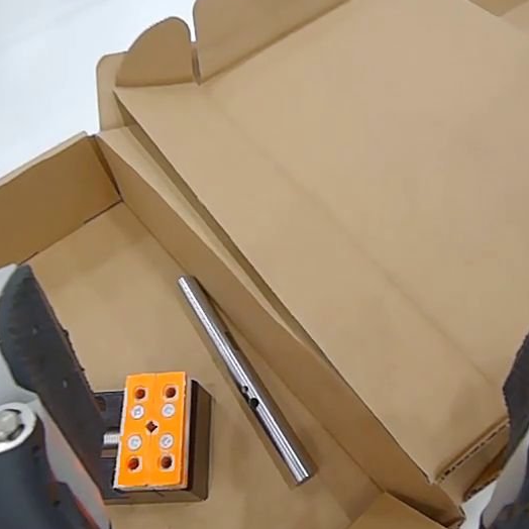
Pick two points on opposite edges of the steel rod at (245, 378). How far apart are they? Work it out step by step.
Actual size ≈ 15.3 cm
Endpoints: (182, 275), (308, 481)
Size in the image = sqrt((308 - 182)^2 + (481 - 275)^2) = 241 px
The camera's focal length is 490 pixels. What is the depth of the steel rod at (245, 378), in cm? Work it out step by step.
Distance = focal length * actual size / size in the image = 490 * 15.3 / 241 = 31.1 cm
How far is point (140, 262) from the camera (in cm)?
34.6
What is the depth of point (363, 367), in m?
0.224
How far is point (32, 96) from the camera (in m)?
1.559
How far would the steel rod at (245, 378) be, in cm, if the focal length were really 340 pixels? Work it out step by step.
Distance = focal length * actual size / size in the image = 340 * 15.3 / 241 = 21.6 cm
